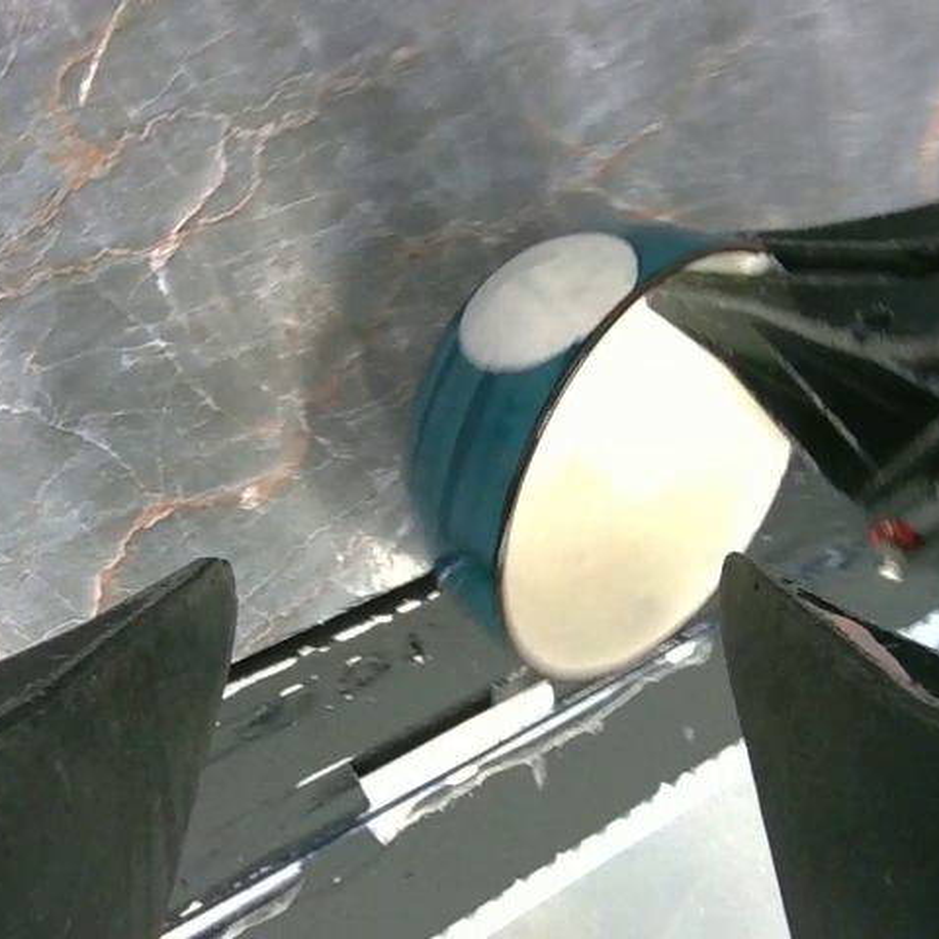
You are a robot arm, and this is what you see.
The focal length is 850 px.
To center the gripper on the blue-patterned bowl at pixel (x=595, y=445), go left or right?
[A] left [B] right
Answer: B
Along the line the hand is pointing, how far ahead of the fingertips does the blue-patterned bowl lie?
[A] 23 cm [B] 13 cm [C] 7 cm
Answer: C
